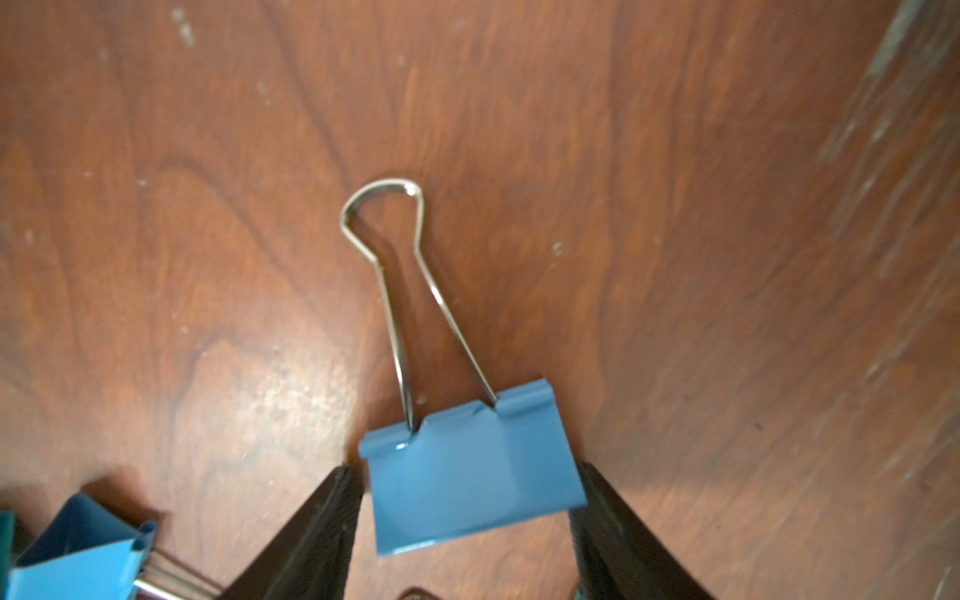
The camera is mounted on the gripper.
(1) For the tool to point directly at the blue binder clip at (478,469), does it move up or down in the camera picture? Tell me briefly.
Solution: Looks like up.
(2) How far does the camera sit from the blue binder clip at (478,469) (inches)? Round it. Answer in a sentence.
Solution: The blue binder clip at (478,469) sits about 3 inches away.
